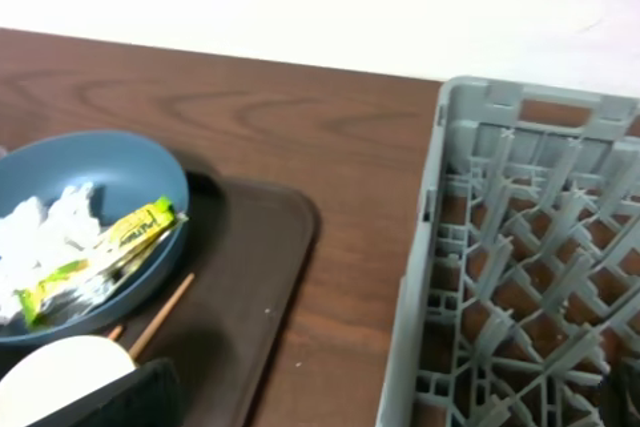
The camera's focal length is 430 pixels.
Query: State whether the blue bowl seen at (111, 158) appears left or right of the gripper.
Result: Left, I think.
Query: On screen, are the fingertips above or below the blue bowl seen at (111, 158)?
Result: The fingertips appear below the blue bowl seen at (111, 158) in the picture.
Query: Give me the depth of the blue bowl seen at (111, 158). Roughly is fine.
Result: Looks like 40 cm.
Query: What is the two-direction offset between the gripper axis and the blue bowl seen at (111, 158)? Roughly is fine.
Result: Shift 26 cm to the left and 3 cm down.
